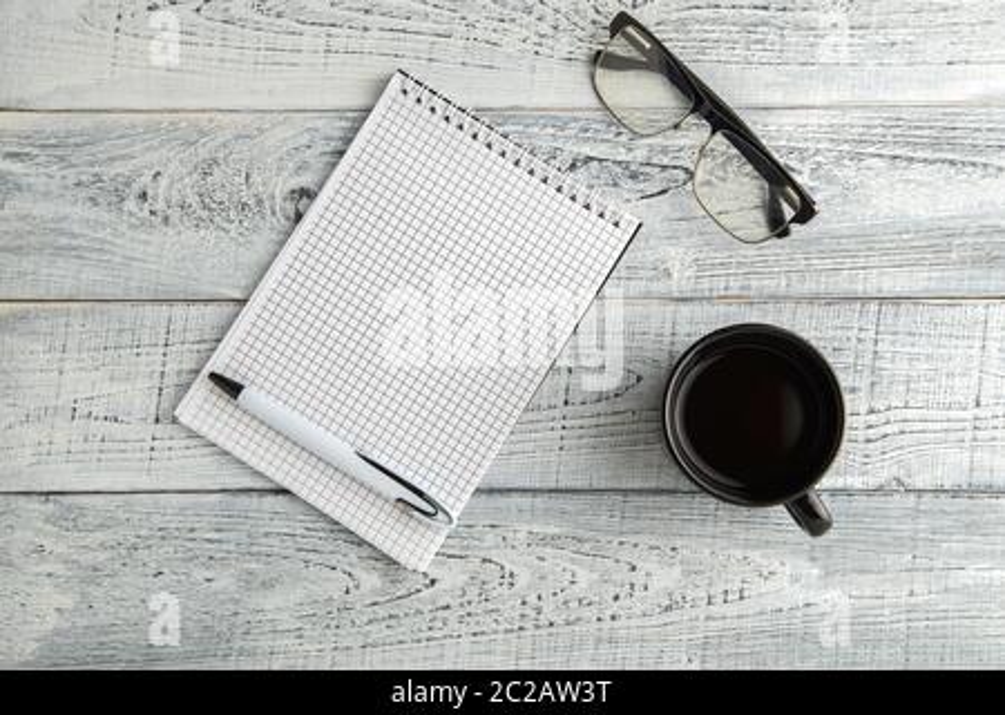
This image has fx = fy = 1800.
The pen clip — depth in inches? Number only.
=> 35.0
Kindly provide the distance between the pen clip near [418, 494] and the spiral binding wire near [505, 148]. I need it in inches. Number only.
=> 7.1
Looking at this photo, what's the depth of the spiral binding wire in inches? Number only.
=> 35.8
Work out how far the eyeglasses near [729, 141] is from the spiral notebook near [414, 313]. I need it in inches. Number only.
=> 7.1
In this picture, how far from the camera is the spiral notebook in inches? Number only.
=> 35.7
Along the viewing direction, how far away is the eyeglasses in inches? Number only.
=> 35.6
